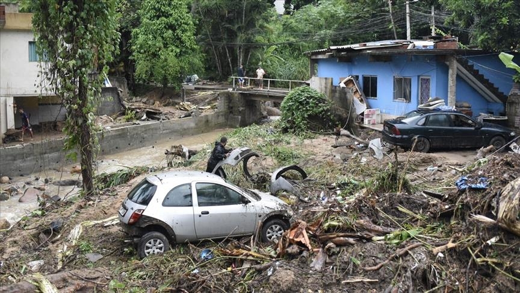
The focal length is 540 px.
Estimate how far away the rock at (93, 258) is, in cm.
950.8
